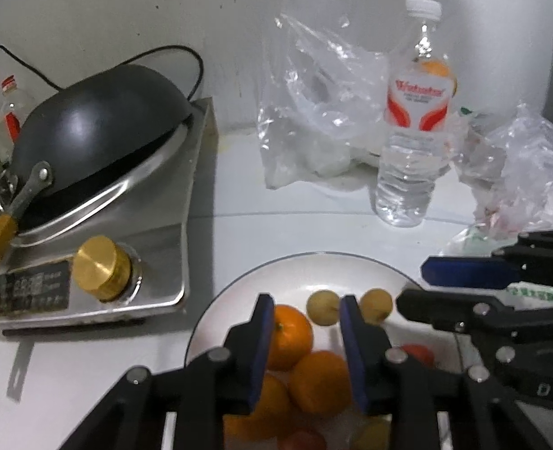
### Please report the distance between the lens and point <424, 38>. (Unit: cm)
16cm

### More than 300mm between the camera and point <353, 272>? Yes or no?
no

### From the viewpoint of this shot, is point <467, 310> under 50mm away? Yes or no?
no

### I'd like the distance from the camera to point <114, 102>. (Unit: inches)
10in

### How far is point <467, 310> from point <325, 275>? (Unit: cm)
12cm

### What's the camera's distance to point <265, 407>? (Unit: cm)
12cm

